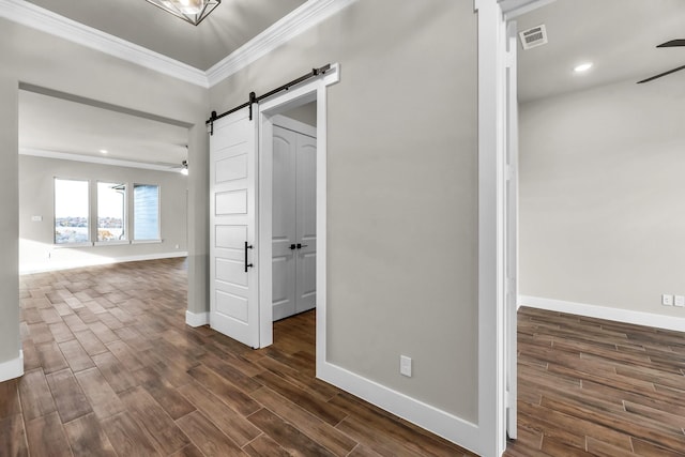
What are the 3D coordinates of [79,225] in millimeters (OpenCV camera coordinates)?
(-7223, -88, 7789)

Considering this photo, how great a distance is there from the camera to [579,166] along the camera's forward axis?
3.79m

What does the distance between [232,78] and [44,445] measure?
129 inches

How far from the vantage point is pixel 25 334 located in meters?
3.14

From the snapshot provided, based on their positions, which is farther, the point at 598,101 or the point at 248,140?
the point at 598,101

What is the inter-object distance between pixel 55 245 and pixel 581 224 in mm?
11222

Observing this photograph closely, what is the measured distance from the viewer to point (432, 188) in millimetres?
1693

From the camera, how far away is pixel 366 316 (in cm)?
201

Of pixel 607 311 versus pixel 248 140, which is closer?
pixel 248 140

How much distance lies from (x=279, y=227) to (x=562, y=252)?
3872 millimetres

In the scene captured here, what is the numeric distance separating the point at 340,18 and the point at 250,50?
3.78 ft

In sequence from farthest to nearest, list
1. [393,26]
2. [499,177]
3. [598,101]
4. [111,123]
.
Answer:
[111,123]
[598,101]
[393,26]
[499,177]

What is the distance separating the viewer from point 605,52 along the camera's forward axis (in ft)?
9.35

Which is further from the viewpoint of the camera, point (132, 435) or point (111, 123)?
point (111, 123)

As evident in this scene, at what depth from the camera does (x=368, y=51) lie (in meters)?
1.96

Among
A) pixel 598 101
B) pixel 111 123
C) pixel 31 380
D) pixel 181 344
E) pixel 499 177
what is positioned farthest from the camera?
pixel 111 123

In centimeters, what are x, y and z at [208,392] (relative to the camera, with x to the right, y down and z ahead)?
(-100, 122, 210)

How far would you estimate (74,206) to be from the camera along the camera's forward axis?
7668 millimetres

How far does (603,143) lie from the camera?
363cm

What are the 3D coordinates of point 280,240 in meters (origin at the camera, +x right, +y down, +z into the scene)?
(-0.79, 0.15, 3.62)

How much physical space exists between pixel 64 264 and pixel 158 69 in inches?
295

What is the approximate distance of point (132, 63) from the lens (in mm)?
2848

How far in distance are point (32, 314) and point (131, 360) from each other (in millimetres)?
2603
